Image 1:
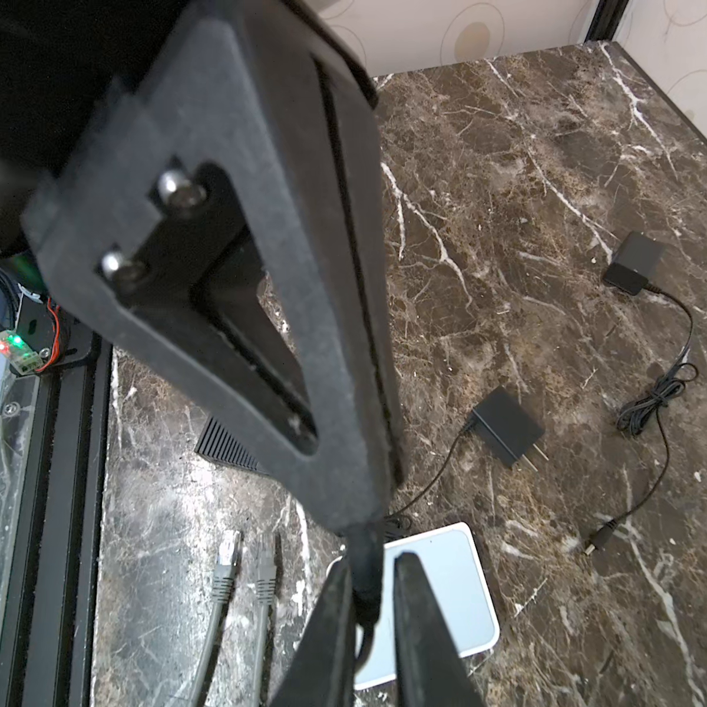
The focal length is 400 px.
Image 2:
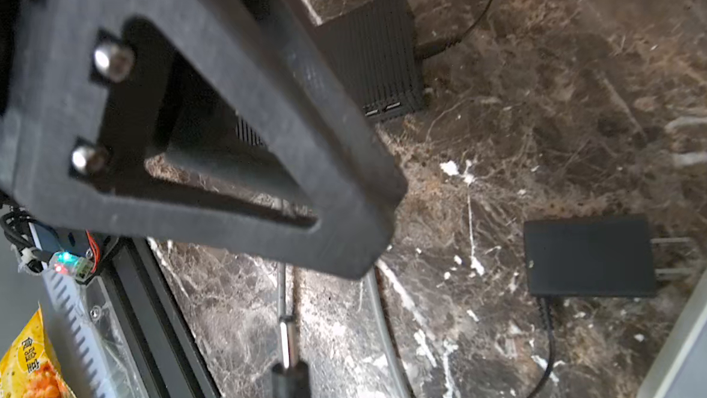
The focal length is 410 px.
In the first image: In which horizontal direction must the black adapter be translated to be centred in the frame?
left
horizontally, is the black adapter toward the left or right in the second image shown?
right
